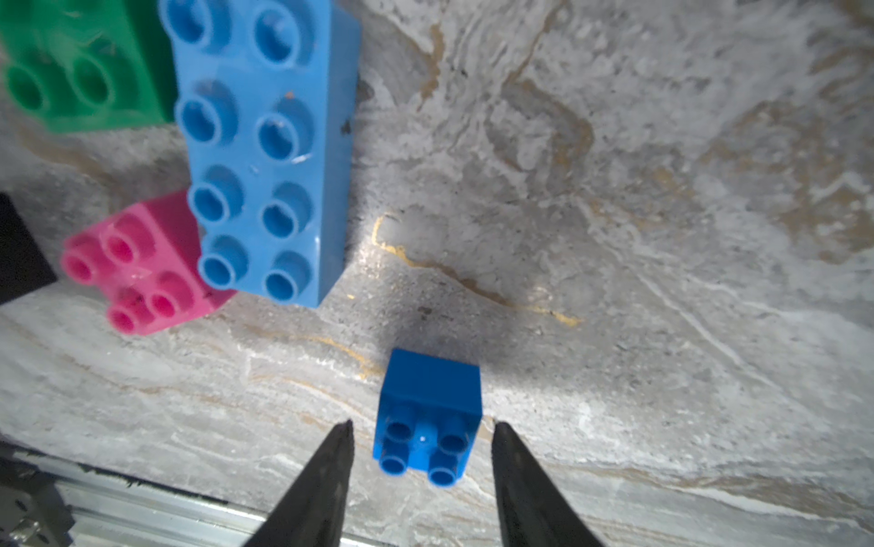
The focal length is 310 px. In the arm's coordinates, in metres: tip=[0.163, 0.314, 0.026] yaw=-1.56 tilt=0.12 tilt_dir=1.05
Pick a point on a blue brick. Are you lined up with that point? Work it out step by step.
Blue brick: at (428, 411)
Where the gripper would land: (426, 441)
Error right in the picture ≈ 0.000 m
Error up in the picture ≈ 0.010 m
Picture right, in the arm's axes = (cos(yaw), sin(yaw)) = (cos(-1.56), sin(-1.56)) = (0.011, -1.000)
Picture up, in the arm's axes = (-sin(yaw), cos(yaw)) = (1.000, 0.011)
Move = error right * picture right + error up * picture up = 0.000 * (0.011, -1.000) + 0.010 * (1.000, 0.011) = (0.010, 0.000) m
Target = tip + move = (0.163, 0.314) + (0.010, 0.000) = (0.173, 0.314) m
Length of the move = sqrt(0.010^2 + 0.000^2) = 0.010 m
Lined up (within 0.02 m)? 0.010 < 0.02, so yes
